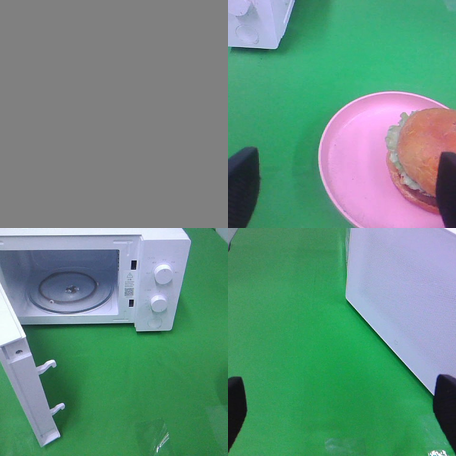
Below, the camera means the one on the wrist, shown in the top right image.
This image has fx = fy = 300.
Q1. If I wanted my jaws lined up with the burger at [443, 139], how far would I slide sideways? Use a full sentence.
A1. Laterally, the burger at [443, 139] lies away from the gripper tips by 9.1 cm right.

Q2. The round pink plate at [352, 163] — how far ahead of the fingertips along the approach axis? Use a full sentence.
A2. The forward distance from the fingertips along the gripper's pointing direction to the round pink plate at [352, 163] is 22.9 cm.

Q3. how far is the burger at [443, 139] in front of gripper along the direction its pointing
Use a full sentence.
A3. Depth-wise, along the approach, the burger at [443, 139] lies in front of the fingers by 15.3 cm.

